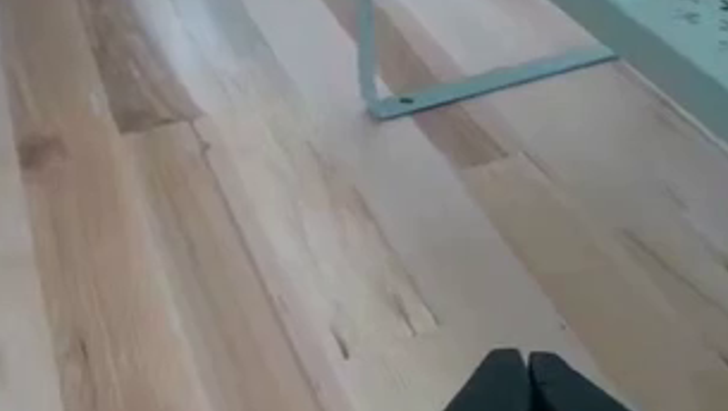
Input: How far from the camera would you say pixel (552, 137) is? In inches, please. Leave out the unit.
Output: 14.4
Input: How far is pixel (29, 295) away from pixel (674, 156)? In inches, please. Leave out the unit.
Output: 11.0
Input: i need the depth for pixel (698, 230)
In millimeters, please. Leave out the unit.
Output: 316
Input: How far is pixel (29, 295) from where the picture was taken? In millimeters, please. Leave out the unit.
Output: 298
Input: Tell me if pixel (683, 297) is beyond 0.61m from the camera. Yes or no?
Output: No.
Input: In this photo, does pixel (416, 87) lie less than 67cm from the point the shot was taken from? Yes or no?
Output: Yes.
